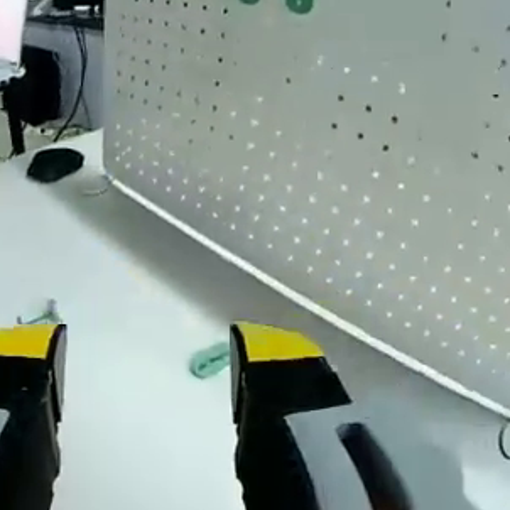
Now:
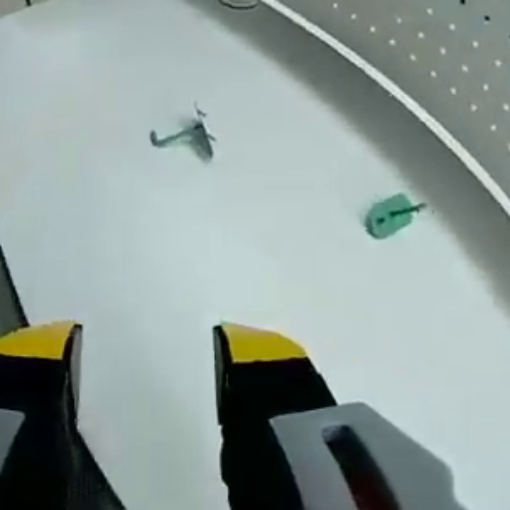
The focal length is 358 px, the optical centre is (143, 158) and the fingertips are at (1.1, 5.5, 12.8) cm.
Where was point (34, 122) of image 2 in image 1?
out of view
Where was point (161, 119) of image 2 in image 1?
[24, 304]
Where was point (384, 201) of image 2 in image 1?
[204, 351]
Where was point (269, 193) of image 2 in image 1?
[109, 357]
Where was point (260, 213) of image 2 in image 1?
[103, 372]
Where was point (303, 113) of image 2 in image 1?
[137, 290]
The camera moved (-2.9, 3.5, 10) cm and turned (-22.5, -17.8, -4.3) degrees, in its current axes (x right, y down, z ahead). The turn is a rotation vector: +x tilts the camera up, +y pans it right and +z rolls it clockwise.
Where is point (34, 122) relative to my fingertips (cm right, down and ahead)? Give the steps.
Same point in image 1: out of view, so can't triangulate
Estimated depth ~ 30.1 cm
Right of the camera ~ -9.5 cm
Down from the camera ~ -3.2 cm
From the fingertips = (right, down, depth) - fingertips = (-9.5, -3.2, 30.1) - (1.1, 5.5, 12.8) = (-10.6, -8.7, 17.3) cm
Would the fingertips close on that exact spot? no
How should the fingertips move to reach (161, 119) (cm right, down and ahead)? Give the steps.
Same point in image 1: (24, 304)
Lens distortion: too large to triangulate
Estimated depth ~ 29.2 cm
Right of the camera = (x - centre x) * depth / focal length = (161 - 143) * 29.2 / 358 = 1.5 cm
Down from the camera = (y - centre y) * depth / focal length = (119 - 158) * 29.2 / 358 = -3.2 cm
From the fingertips = (right, down, depth) - fingertips = (1.5, -3.2, 29.2) - (1.1, 5.5, 12.8) = (0.4, -8.7, 16.4) cm
Would the fingertips close on that exact spot? no
